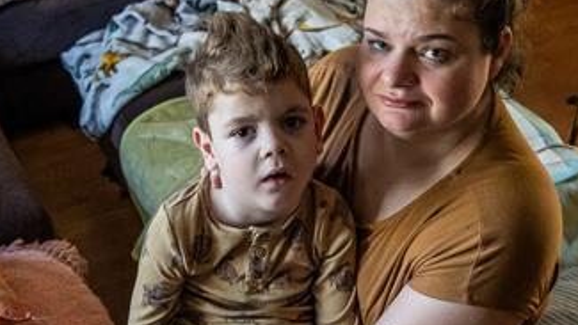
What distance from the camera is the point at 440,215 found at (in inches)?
39.7

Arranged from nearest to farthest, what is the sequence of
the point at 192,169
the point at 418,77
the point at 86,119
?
the point at 418,77, the point at 192,169, the point at 86,119

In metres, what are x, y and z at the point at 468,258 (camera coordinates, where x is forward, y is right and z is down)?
(0.96, 0.20, 0.11)

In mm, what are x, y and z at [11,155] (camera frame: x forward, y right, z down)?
(1927, -625, -17)

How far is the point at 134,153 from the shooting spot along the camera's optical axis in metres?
1.91

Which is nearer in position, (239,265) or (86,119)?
(239,265)

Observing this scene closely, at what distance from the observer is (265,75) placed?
99 cm

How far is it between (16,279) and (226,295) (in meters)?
0.59

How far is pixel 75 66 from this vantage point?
2391 millimetres

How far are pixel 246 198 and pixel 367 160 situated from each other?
0.21 meters

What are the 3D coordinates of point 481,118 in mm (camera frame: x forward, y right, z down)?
(1048, 239, -55)

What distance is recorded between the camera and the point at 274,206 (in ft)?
3.33

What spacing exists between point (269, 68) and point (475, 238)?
0.31m

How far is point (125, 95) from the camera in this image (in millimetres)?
2083

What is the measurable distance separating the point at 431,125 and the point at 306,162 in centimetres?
16

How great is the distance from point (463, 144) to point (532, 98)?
1941mm

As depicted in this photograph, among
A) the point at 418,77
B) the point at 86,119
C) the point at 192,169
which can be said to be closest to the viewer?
the point at 418,77

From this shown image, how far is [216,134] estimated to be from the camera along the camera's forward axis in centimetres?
102

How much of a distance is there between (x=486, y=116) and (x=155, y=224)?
0.44 metres

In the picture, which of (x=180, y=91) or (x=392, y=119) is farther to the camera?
(x=180, y=91)

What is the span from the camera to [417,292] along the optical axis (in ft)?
3.22

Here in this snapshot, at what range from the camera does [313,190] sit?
111 centimetres
